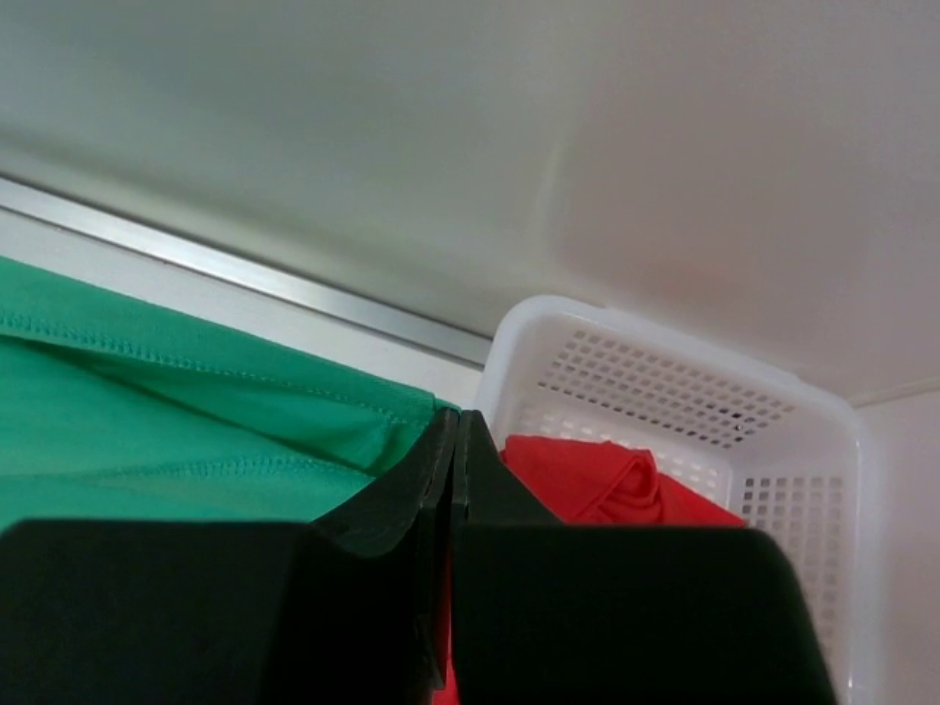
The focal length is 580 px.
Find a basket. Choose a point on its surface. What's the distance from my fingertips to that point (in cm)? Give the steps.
Where the fingertips would meet: at (460, 422), depth ≈ 14.9 cm
Basket: at (752, 436), depth ≈ 43.3 cm
Ahead = object depth − fingertip depth = 43.3 − 14.9 = 28.4 cm
Right of the fingertips ≈ 20.9 cm
Down from the fingertips ≈ 4.8 cm
Total distance = √(ahead² + right² + down²) = √(28.4² + 20.9² + 4.8²) = 35.6 cm
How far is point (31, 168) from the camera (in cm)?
41.2
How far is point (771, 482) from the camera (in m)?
0.430
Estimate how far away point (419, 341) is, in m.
0.456
